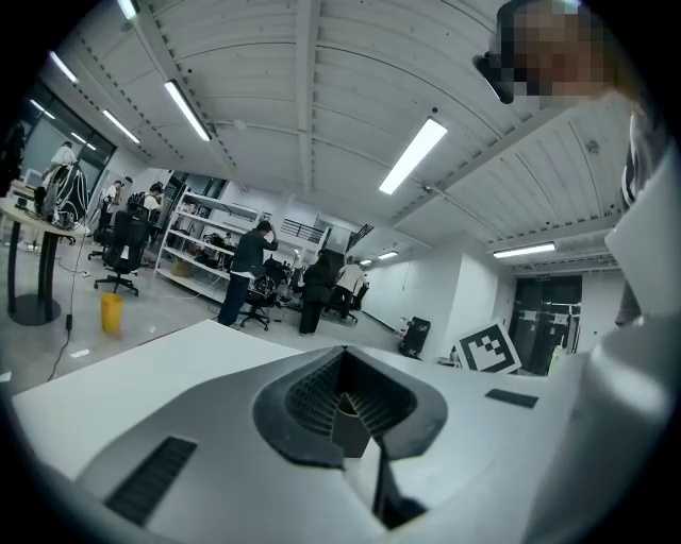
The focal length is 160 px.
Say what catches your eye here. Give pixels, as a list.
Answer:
- holder (348, 425)

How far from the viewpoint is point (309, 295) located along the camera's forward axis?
2.632 metres

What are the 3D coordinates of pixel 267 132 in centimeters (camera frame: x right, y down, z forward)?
(-110.7, -209.8, 185.8)

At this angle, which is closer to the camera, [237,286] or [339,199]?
[237,286]

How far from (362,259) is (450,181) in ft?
11.648

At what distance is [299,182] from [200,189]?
4.255 metres

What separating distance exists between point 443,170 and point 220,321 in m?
3.540

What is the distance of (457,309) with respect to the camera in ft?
8.502

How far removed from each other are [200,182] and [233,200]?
1.613 m

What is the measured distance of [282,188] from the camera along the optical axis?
3103 millimetres

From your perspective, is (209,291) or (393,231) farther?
(393,231)

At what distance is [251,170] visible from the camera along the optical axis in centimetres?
295.3

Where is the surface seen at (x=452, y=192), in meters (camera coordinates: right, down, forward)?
(1.689, -1.175, 2.001)

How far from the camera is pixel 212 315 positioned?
6.285 feet

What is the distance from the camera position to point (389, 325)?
4213mm

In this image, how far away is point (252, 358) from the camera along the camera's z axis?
1.309 feet

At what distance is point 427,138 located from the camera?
1062 millimetres

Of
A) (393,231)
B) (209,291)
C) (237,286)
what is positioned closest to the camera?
(237,286)
